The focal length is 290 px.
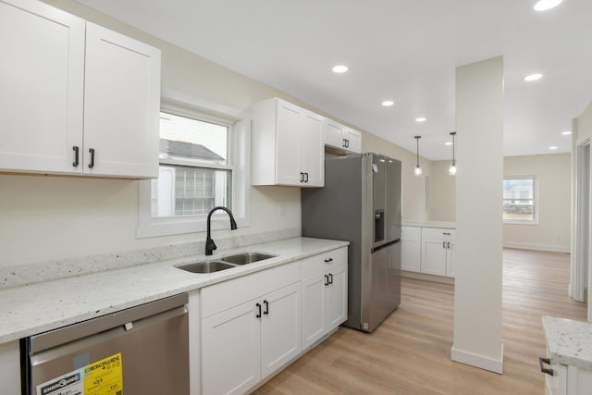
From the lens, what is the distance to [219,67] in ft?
8.40

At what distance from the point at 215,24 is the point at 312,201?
6.59 feet

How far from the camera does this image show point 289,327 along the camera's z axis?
88.2 inches

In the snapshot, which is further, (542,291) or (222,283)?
(542,291)

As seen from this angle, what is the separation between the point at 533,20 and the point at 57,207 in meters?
3.13

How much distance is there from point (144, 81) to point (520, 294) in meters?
5.25

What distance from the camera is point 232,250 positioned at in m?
2.55

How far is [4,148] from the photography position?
125cm

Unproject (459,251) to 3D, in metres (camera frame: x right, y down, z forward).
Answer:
(1.38, 0.45, 2.44)

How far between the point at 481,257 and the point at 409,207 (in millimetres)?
4780

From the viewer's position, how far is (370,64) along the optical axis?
2.55m

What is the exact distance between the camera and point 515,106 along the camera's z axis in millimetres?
3678

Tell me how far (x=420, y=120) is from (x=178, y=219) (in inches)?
149

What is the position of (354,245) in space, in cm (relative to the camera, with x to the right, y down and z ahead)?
(61, 50, 301)

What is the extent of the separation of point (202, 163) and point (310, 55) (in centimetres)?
128

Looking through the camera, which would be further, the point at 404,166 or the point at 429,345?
the point at 404,166

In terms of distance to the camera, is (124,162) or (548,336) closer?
(548,336)

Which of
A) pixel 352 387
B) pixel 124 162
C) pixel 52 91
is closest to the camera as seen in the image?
pixel 52 91

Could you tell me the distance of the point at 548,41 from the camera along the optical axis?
2.10m

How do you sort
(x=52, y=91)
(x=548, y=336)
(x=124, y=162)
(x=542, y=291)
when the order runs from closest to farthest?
(x=548, y=336) → (x=52, y=91) → (x=124, y=162) → (x=542, y=291)

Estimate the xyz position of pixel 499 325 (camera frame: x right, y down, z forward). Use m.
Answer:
(1.61, 1.01, 2.29)

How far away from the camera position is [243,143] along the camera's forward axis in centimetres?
277

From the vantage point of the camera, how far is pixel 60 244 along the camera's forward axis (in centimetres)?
166
